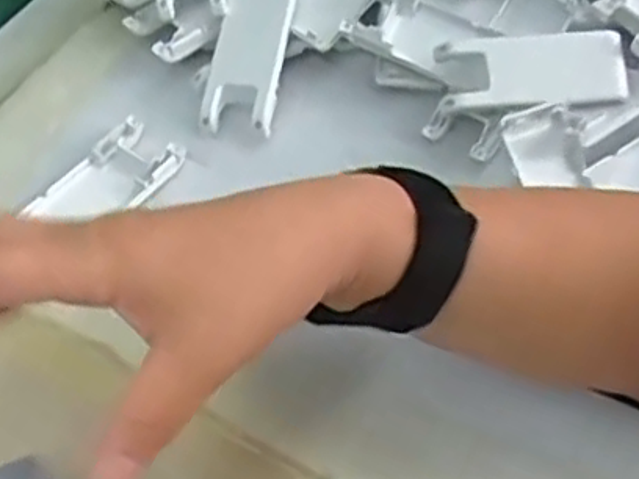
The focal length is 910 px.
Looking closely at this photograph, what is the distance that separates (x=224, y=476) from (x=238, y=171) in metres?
0.168

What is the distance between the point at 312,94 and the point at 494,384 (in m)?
0.198

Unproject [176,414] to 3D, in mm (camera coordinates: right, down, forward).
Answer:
(-45, 55, 283)

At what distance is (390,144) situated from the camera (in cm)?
49.3

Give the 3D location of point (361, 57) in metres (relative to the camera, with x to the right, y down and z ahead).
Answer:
(0.023, -0.101, 0.517)

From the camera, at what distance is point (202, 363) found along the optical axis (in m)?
0.284

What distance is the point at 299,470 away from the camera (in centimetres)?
39.6

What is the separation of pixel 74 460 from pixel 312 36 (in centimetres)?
26.1

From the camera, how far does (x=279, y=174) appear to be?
49.1 cm

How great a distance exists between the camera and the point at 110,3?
1.760 feet

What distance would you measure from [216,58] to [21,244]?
24.8cm

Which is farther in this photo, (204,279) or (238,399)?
(238,399)

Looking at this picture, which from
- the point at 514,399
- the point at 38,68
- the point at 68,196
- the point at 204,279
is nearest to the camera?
the point at 204,279

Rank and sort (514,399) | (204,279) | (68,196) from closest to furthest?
(204,279), (514,399), (68,196)

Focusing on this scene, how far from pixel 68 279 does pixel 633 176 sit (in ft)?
1.073

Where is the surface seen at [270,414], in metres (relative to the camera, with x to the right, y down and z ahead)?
(-0.023, 0.080, 0.410)

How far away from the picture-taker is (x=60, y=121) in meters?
0.497

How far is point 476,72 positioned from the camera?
0.495m

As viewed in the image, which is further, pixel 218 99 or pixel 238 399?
pixel 218 99

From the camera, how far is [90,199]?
46.4 cm

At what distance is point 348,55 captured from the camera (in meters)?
0.519

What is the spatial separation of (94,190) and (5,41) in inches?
6.46
